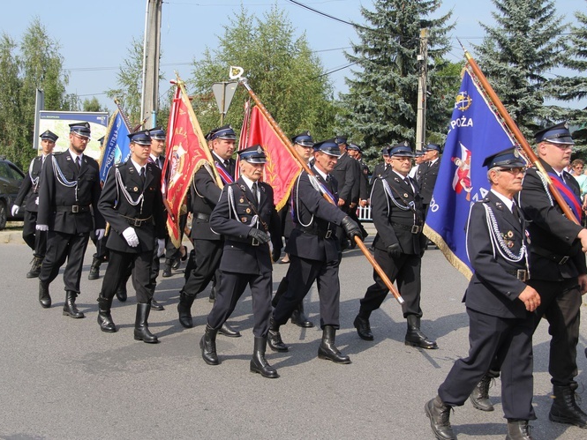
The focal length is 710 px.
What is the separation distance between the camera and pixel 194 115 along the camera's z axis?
8.02m

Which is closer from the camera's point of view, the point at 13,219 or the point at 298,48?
the point at 13,219

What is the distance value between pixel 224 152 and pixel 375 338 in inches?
96.6

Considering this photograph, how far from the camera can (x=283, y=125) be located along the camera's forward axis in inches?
1099

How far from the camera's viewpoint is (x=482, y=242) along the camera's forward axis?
4.40m

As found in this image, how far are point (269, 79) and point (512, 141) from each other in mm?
22922

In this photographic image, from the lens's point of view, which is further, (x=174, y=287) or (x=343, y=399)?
(x=174, y=287)

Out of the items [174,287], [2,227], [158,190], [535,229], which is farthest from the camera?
[2,227]

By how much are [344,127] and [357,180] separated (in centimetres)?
1829

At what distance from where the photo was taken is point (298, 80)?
90.8ft

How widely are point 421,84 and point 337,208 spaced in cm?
1924

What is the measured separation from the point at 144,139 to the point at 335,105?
23965 millimetres

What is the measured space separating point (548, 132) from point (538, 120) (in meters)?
25.5

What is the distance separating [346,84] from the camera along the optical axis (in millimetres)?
30346

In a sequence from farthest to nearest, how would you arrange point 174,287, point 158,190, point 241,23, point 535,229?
1. point 241,23
2. point 174,287
3. point 158,190
4. point 535,229

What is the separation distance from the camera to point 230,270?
237 inches

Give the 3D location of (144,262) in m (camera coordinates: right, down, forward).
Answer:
(-1.48, 0.42, 7.03)

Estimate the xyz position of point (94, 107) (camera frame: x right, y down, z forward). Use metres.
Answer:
(-21.56, -12.21, 76.47)

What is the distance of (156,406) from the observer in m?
5.02

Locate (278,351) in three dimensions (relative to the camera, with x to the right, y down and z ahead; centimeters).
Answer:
(-14, 124, 671)

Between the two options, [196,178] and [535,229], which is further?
[196,178]

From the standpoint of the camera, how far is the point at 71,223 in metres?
7.91

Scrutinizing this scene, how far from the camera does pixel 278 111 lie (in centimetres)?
2782
